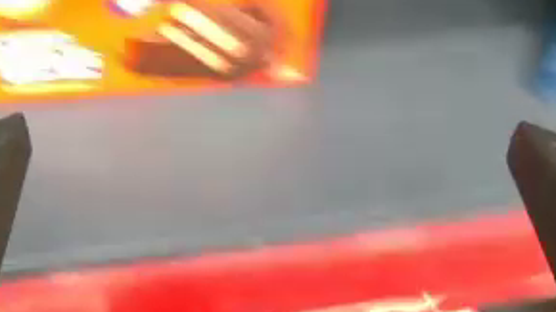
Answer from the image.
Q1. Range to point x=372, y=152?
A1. 32.5 cm

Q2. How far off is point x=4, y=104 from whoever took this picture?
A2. 32.7 cm

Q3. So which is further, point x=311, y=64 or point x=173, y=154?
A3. Point x=311, y=64

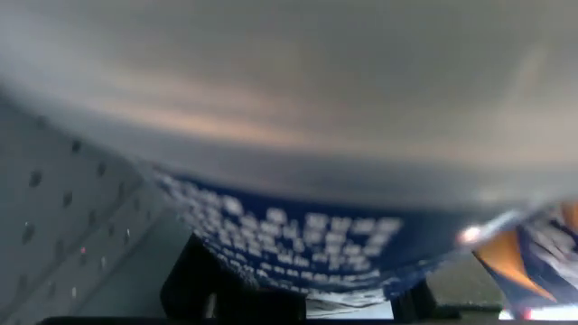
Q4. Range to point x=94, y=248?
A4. 21.1 cm

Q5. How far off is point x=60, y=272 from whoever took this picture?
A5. 19.7 cm

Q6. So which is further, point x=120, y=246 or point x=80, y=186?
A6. Point x=120, y=246

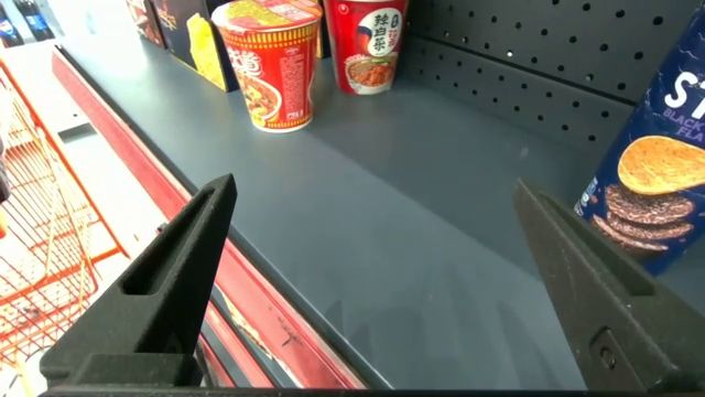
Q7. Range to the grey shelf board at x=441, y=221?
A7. 26.6 cm

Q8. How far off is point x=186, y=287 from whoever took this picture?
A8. 8.6 cm

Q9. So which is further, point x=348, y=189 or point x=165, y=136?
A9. Point x=165, y=136

